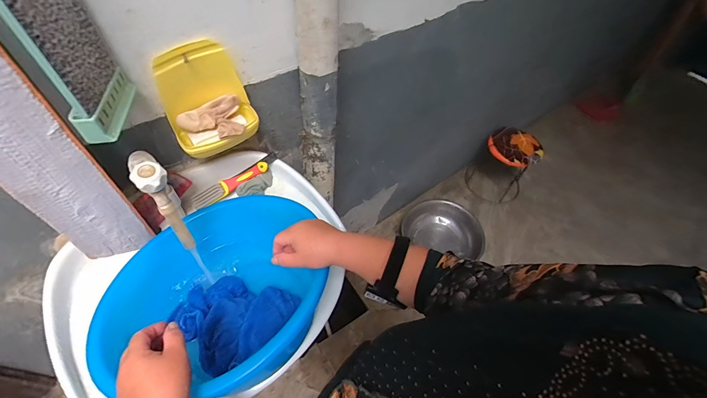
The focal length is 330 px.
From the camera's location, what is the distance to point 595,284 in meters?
0.23

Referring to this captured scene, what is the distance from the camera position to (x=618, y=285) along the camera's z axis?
21.7 cm

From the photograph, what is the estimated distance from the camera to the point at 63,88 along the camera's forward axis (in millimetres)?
362

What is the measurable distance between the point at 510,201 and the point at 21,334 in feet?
5.80

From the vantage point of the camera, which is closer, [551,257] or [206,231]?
[206,231]

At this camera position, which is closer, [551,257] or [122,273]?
[122,273]

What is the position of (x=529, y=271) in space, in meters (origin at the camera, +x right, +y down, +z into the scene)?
(0.164, 0.068, 0.305)

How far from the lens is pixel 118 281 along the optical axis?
55.0 centimetres

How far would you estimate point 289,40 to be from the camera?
61.0 cm

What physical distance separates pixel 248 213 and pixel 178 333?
303 millimetres

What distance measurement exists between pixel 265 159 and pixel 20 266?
472 mm

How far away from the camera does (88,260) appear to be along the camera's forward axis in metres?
0.61

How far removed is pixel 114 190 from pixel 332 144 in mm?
436

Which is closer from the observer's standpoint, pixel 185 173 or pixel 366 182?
pixel 185 173

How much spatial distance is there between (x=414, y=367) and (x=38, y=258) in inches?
27.91

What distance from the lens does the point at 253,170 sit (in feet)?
2.25

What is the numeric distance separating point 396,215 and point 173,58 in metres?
1.19

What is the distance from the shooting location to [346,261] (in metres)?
0.46

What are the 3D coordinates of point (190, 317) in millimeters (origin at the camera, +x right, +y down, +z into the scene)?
(-295, 215, 593)

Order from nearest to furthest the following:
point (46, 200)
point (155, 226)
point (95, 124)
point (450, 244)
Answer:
point (95, 124)
point (46, 200)
point (155, 226)
point (450, 244)

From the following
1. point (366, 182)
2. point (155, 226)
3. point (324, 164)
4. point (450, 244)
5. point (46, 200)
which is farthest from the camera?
point (450, 244)

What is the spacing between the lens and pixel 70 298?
1.843 feet

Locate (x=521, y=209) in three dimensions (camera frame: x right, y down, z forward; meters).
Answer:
(0.812, 0.052, 1.586)
